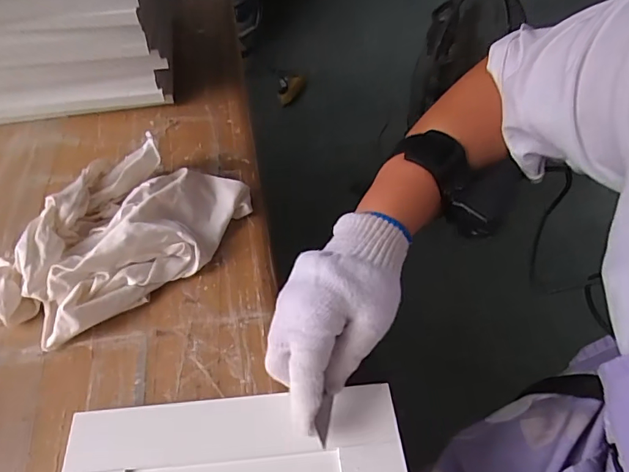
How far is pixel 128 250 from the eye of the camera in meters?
0.38

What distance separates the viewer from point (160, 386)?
1.133ft

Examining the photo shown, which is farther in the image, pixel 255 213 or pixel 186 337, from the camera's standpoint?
pixel 255 213

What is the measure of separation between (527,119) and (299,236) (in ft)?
4.72

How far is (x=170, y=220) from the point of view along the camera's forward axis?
41.5cm

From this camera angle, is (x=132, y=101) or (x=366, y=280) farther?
(x=132, y=101)

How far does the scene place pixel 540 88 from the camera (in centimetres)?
32.3

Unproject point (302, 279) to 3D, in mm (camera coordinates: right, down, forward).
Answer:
(-8, 29, 316)

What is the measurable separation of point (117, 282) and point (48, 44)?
0.29 metres

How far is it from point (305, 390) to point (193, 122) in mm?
385

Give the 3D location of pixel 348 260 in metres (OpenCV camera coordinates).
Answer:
(0.022, 0.016, 0.307)

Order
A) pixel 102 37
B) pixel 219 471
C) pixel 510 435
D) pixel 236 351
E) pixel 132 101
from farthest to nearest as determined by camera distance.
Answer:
1. pixel 132 101
2. pixel 102 37
3. pixel 510 435
4. pixel 236 351
5. pixel 219 471

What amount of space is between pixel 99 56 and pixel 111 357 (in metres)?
0.33

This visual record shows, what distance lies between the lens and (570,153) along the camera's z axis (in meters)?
0.32

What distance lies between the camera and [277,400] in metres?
0.33

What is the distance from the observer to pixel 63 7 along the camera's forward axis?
45.7 cm

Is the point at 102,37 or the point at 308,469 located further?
the point at 102,37

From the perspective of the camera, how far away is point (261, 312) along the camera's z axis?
15.17 inches

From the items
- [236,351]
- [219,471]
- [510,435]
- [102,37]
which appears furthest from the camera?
[102,37]

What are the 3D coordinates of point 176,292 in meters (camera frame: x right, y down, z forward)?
(-0.119, 0.048, 0.400)

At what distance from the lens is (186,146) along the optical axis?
0.53 meters

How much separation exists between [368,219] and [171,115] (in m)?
0.34

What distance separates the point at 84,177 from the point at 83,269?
9.4 cm
